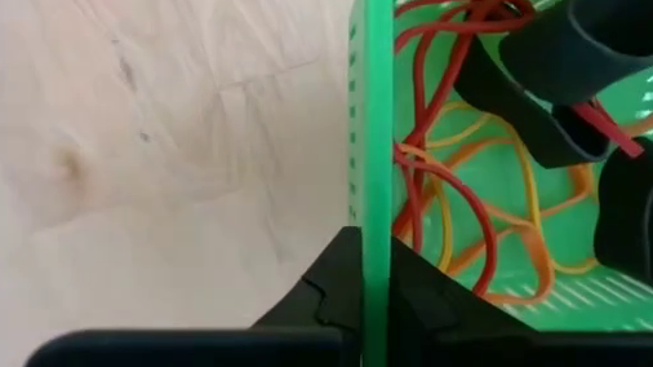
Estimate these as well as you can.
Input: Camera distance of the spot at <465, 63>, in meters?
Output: 0.185 m
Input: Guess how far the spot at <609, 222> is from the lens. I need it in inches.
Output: 8.1 in
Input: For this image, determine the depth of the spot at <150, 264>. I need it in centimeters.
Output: 18.1 cm
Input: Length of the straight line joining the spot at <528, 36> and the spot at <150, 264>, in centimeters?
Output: 18.0 cm
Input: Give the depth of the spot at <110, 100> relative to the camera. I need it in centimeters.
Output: 16.9 cm
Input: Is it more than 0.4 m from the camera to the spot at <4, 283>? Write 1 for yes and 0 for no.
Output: 0
